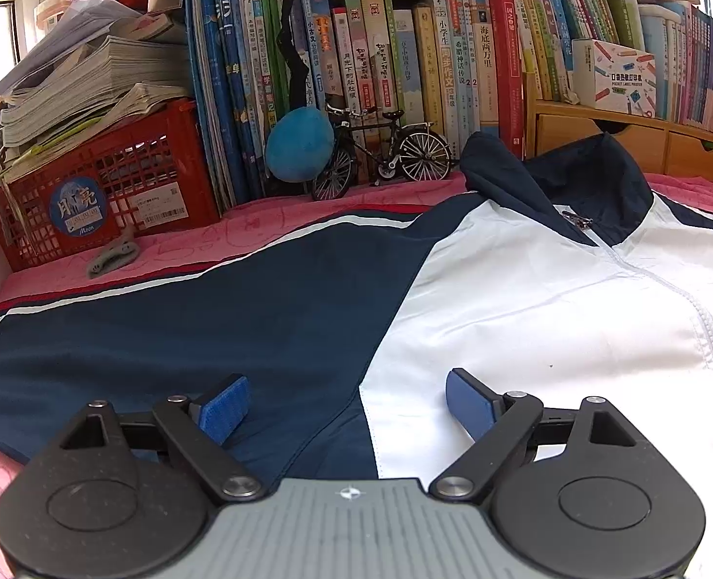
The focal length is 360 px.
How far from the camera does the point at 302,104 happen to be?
32.0cm

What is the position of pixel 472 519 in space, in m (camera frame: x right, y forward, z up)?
(0.020, 0.050, -0.039)

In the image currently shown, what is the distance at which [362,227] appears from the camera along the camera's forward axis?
0.816 feet

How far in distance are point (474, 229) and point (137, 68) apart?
33.6cm

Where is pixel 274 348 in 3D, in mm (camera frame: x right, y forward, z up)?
(-40, 174, -29)

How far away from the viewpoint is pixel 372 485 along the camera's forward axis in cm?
6.0

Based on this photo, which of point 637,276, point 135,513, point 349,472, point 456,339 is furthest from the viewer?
point 637,276

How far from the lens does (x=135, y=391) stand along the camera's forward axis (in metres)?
0.160

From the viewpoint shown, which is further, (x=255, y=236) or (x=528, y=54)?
(x=528, y=54)

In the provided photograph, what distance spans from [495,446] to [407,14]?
43.0 centimetres

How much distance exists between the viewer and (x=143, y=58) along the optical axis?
0.837ft

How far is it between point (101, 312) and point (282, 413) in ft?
0.632

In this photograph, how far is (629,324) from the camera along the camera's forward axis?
156 mm

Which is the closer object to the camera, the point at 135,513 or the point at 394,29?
the point at 135,513

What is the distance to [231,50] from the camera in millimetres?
281

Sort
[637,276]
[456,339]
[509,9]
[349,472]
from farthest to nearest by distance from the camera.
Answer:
1. [509,9]
2. [637,276]
3. [456,339]
4. [349,472]

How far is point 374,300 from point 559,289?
10.9cm

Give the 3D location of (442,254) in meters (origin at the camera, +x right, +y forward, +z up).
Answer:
(0.054, 0.223, 0.022)

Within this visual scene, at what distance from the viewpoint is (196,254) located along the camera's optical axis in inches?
11.73

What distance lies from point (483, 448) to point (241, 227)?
0.301 m

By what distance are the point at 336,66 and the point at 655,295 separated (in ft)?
1.176

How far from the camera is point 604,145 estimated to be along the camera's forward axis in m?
0.275
